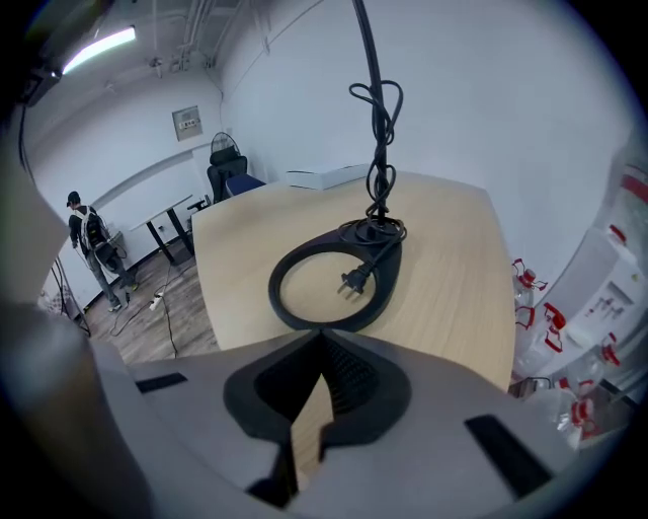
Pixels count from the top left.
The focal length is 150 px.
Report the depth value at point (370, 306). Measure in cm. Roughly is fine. It's 14 cm away.
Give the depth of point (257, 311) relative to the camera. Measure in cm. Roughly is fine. Roughly 16 cm.
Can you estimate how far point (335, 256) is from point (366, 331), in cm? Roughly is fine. 12 cm or so.
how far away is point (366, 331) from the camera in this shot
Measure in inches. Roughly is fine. Looks like 5 in.
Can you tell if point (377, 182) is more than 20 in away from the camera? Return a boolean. false
